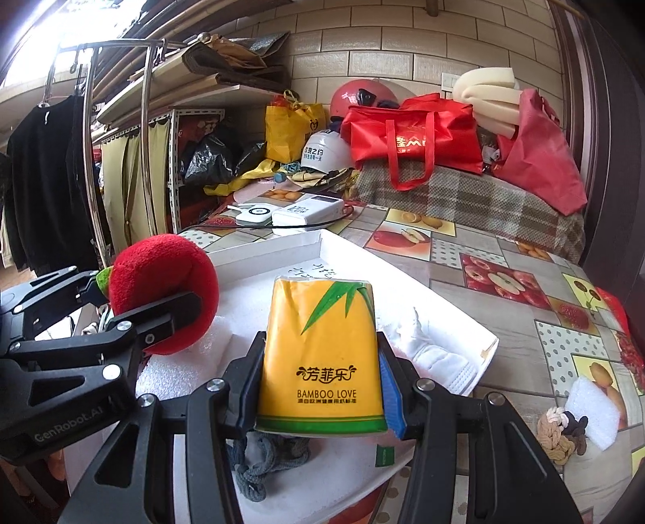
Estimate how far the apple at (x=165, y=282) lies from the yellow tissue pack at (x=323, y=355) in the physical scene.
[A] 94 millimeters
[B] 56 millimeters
A

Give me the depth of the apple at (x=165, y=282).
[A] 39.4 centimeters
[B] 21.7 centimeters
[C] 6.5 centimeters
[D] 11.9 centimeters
D

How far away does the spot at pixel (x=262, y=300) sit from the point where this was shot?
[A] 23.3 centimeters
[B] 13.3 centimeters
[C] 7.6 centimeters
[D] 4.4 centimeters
A

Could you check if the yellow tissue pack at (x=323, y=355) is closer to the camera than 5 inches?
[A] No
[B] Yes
B

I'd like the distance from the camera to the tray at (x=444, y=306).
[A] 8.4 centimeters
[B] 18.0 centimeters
B

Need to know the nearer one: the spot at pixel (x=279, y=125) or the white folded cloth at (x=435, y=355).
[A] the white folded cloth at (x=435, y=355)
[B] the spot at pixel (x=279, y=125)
A

